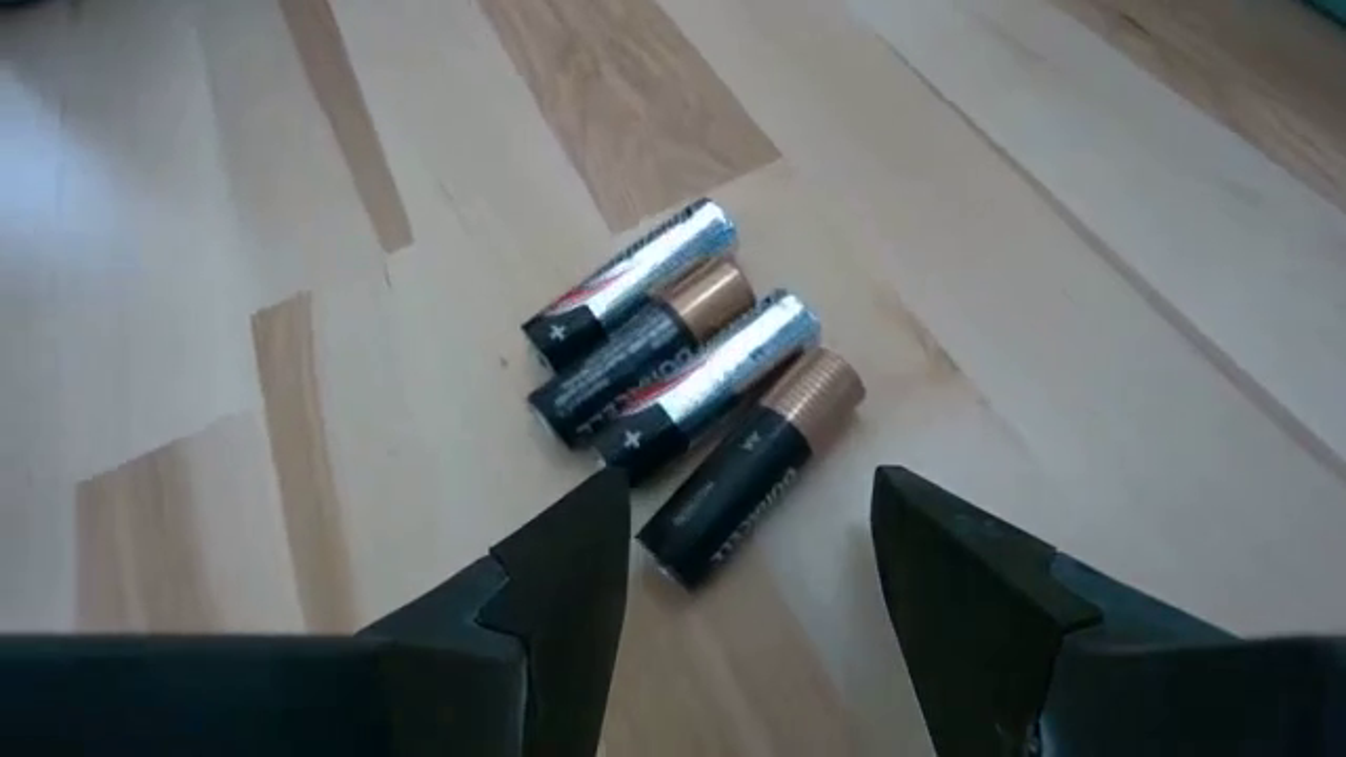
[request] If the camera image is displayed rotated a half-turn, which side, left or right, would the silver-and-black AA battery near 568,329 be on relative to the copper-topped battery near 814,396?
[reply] Right
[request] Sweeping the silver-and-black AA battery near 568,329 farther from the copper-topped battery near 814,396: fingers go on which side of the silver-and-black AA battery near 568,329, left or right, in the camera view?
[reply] Right
